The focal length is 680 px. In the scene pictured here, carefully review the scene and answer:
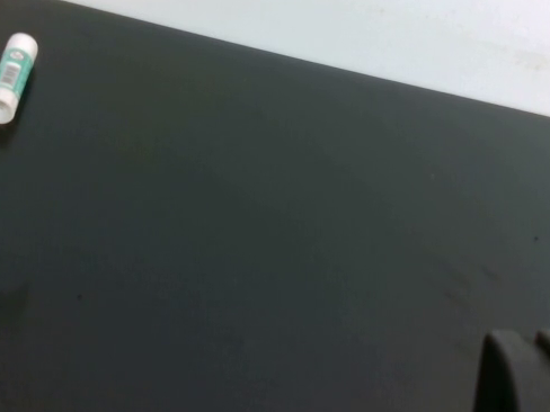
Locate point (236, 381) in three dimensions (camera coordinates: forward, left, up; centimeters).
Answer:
(34.8, 2.0, -8.9)

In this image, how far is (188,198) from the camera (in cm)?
44.0

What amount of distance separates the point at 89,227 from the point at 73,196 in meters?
0.028

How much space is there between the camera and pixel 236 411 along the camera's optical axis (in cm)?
33.4

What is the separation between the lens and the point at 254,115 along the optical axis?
1.762 ft

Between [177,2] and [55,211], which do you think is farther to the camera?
[177,2]

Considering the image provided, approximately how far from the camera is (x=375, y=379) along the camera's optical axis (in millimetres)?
377

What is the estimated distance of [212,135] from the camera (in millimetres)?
500

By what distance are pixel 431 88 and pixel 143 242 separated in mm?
390

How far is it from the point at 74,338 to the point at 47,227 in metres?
0.077

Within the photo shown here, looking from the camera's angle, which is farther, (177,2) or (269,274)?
(177,2)

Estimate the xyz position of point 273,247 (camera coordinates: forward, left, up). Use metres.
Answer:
(0.431, 0.001, -0.026)

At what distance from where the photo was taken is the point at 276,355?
0.368m

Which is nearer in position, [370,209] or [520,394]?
[520,394]

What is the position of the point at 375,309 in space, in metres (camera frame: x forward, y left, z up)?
(0.419, -0.061, -0.063)

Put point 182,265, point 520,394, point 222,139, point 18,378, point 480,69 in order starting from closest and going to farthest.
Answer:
1. point 520,394
2. point 18,378
3. point 182,265
4. point 222,139
5. point 480,69

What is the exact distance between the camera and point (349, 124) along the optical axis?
0.571m

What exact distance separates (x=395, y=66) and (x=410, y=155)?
0.448 feet

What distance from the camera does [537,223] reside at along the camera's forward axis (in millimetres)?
542

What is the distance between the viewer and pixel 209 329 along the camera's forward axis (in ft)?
1.204

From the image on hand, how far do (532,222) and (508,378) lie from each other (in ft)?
1.552

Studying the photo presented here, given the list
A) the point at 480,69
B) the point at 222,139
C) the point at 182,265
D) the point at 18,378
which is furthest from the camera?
the point at 480,69

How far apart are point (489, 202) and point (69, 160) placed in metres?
0.323
